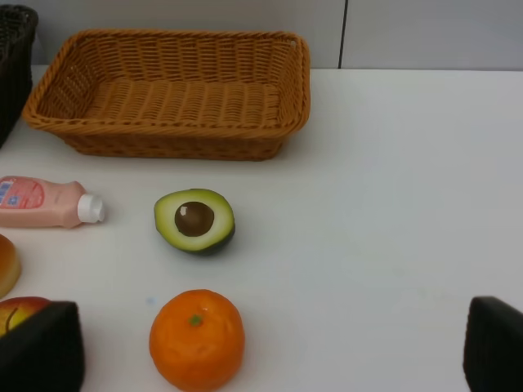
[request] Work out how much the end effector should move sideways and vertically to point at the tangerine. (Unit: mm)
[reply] left by 49mm, then down by 151mm
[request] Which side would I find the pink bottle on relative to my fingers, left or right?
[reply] left
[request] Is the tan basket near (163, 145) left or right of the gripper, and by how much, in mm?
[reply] left by 105mm
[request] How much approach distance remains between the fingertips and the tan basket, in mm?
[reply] ~404mm
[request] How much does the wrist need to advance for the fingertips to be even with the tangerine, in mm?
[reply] ~187mm
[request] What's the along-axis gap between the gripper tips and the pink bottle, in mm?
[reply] ~340mm
